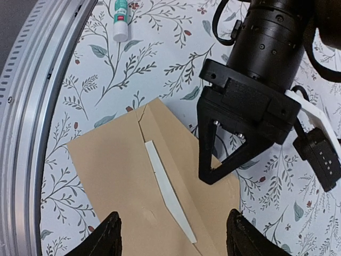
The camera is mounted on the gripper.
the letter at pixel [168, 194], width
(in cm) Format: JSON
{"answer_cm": 1.4}
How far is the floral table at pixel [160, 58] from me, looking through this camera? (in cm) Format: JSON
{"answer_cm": 21.9}
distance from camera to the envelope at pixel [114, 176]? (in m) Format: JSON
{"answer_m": 0.185}
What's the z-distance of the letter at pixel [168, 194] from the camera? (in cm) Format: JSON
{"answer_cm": 18.6}
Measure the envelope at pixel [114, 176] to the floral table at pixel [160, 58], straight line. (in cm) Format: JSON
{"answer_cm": 15.1}
